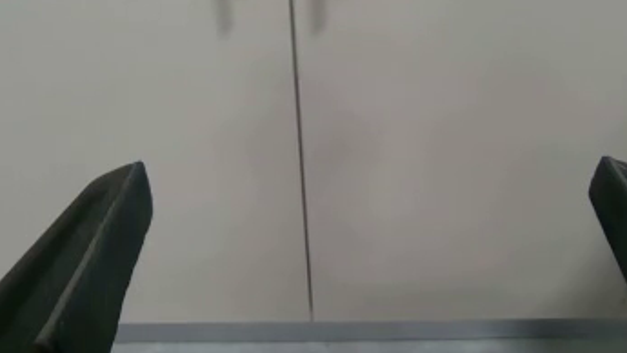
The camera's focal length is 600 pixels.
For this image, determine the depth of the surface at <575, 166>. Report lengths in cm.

63.1 cm.

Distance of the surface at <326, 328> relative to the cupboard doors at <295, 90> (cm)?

44.1 cm.

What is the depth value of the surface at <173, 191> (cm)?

66.0 cm.

